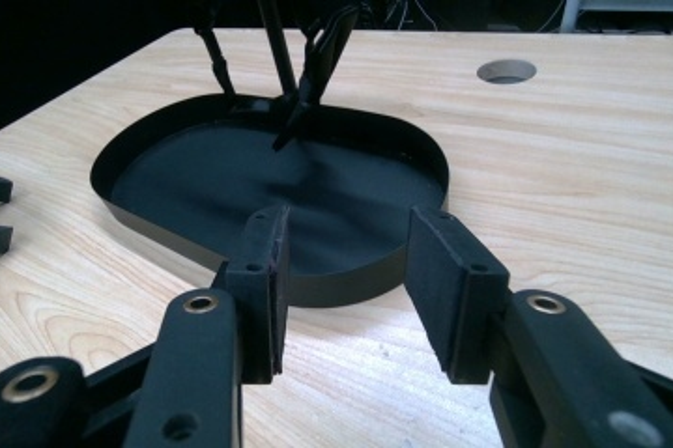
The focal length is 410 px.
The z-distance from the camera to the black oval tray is 34.5cm.
